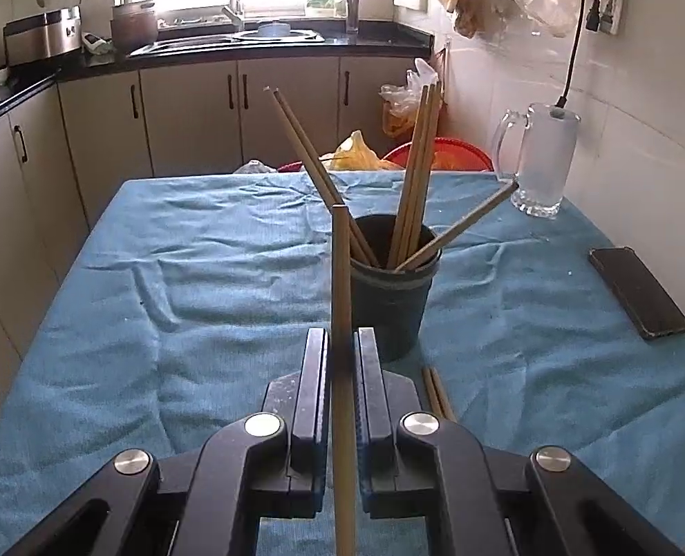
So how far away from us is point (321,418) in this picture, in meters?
0.09m.
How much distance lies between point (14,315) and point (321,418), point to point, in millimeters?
1396mm.
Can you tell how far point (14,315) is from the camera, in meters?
1.04m.
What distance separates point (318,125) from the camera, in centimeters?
151cm.
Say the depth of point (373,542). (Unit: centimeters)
23cm.
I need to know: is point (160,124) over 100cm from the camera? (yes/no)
Yes.
